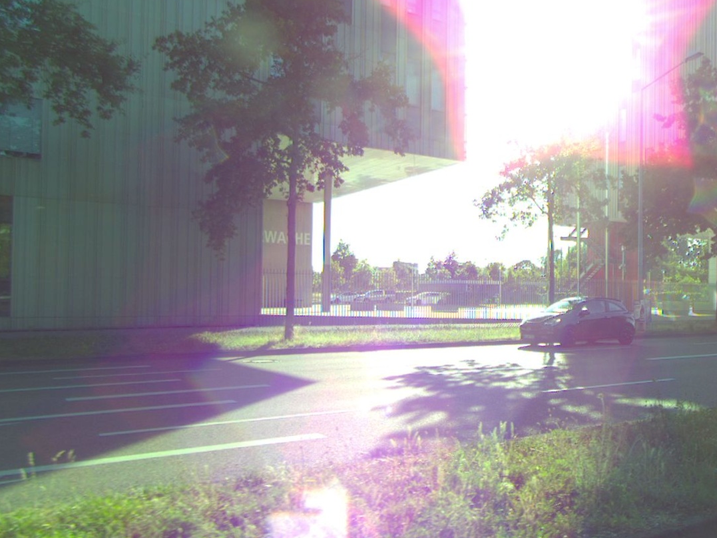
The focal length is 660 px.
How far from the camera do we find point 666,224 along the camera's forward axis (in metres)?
26.6

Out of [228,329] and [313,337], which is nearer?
[313,337]

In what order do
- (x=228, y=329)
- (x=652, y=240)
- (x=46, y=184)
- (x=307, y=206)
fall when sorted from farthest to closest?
(x=307, y=206)
(x=652, y=240)
(x=46, y=184)
(x=228, y=329)

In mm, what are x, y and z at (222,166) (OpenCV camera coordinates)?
(-3810, -2796, 19289)

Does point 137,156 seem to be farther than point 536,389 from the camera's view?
Yes

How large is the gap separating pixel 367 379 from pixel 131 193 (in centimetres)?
1608

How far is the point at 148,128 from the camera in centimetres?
2394

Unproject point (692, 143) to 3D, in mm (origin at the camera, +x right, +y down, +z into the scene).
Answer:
(13358, -4862, 24994)

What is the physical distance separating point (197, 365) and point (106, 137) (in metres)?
13.0

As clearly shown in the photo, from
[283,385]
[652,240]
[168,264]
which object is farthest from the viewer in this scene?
[652,240]

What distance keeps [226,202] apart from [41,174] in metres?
7.15

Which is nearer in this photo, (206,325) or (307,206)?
(206,325)

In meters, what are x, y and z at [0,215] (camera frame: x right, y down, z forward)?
(-11.13, -1.61, 22.06)

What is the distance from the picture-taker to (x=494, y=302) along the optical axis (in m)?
30.8

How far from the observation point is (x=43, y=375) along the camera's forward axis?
1196 cm

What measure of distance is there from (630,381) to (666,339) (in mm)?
11154

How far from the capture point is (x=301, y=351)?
52.4 feet

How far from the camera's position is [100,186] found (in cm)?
2327

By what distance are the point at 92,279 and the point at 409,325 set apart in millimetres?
10781

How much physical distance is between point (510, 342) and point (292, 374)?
8.86 m

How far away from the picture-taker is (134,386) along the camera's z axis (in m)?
10.1

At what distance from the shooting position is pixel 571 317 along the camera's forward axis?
19233 millimetres

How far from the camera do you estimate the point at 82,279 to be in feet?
75.3
